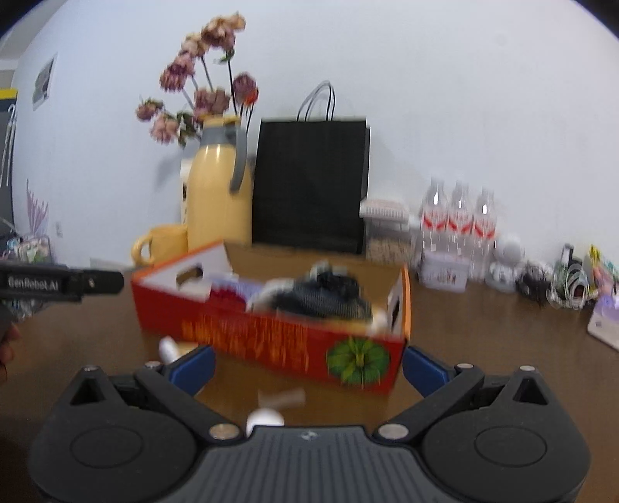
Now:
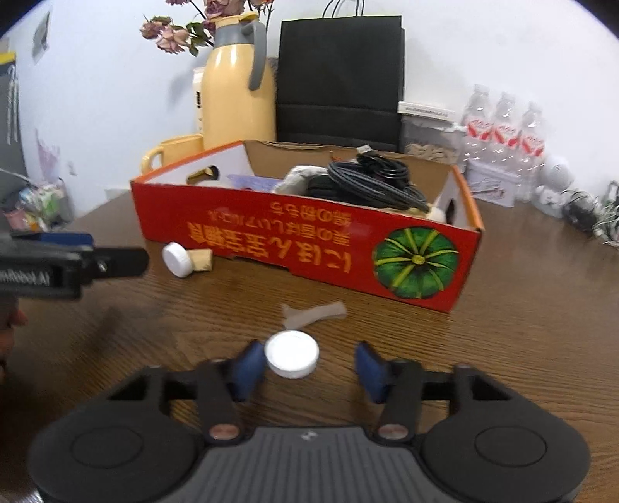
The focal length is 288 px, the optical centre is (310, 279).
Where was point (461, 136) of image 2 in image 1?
[417, 230]
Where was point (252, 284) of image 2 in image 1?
[234, 377]
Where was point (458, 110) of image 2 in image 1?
[416, 202]
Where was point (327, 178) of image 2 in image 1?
[292, 296]
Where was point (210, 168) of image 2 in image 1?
[195, 270]
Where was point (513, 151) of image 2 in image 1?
[467, 237]
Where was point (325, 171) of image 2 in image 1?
[290, 289]
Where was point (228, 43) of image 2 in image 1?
[213, 143]
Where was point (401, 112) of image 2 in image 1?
[362, 216]
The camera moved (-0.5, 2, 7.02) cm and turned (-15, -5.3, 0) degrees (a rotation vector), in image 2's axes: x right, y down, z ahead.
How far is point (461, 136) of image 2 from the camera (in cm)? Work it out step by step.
Same point in image 1: (417, 230)
Lens distortion: too large to triangulate
Estimated depth ≈ 41.1 cm
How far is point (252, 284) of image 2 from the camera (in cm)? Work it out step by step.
Same point in image 1: (234, 377)
Lens distortion: too large to triangulate
Estimated depth ≈ 22.9 cm
